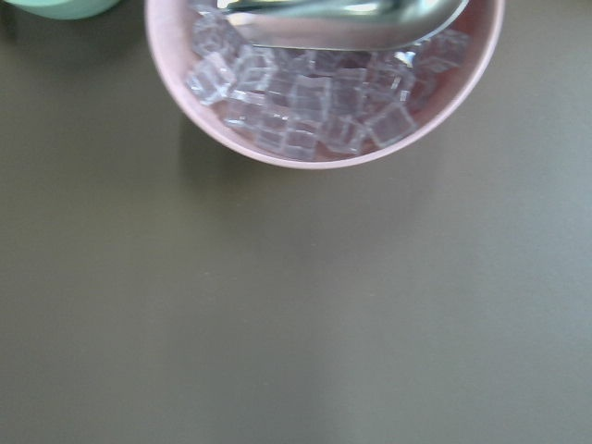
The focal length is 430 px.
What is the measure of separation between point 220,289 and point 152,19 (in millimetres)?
192

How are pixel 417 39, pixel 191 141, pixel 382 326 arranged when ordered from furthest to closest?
pixel 191 141 → pixel 382 326 → pixel 417 39

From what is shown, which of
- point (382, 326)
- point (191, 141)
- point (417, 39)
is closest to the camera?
point (417, 39)

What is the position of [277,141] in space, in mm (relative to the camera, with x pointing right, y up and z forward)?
(-13, 52, 285)

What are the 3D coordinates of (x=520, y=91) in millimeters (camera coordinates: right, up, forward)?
(171, 99, 327)

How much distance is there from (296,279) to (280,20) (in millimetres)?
180

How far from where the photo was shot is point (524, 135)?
324 mm

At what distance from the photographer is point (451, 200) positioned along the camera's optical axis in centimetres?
32.3

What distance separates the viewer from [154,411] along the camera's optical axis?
32.5 cm

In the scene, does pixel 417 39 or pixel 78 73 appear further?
pixel 78 73

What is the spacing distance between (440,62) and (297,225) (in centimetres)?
15.0

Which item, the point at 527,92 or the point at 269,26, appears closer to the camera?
the point at 269,26

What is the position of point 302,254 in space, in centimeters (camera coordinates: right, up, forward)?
(0.4, -2.6, 32.8)

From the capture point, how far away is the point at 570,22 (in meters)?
0.33

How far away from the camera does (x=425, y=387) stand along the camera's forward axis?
313 millimetres

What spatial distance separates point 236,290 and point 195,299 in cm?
3.2

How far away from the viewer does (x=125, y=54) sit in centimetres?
35.3

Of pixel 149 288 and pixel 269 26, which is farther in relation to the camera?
pixel 149 288

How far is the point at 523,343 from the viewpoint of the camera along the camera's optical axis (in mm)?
310

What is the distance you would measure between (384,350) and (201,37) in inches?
10.05

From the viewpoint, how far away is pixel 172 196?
340mm

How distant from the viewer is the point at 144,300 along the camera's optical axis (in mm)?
333

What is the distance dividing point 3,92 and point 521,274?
441mm
